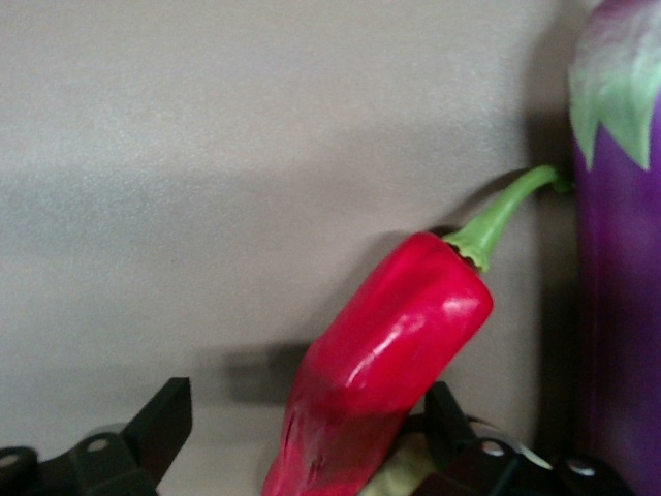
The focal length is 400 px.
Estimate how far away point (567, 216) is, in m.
0.140
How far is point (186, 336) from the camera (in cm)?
15.7
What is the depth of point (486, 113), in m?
0.134
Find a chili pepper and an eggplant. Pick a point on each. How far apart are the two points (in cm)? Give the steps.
Chili pepper: pixel (423, 302), depth ≈ 11.2 cm
Eggplant: pixel (616, 64), depth ≈ 9.9 cm
Offset in the image plane ≈ 7.6 cm
Depth offset = 11.2 − 9.9 = 1.3 cm
Distance = √(offset in the image plane² + depth offset²) = √(7.6² + 1.3²) = 7.7 cm
